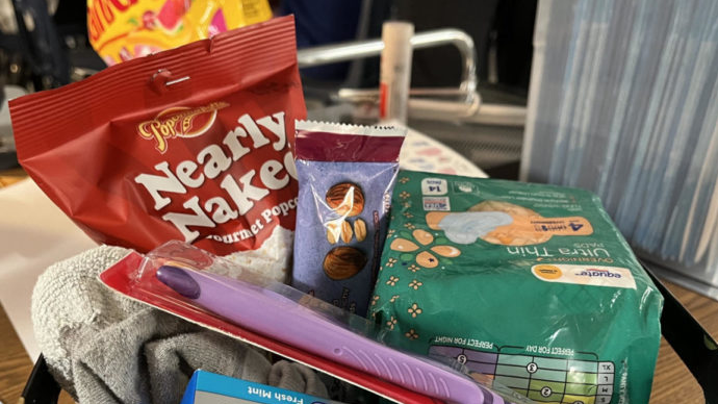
How far apart are the green feminine pad package at (x=519, y=292) and the purple toothbrush at (x=381, y=360) in real space, point to point? 0.07 m
The purple toothbrush and the red popcorn bag at (x=177, y=148): which of them is farther from the lens? the red popcorn bag
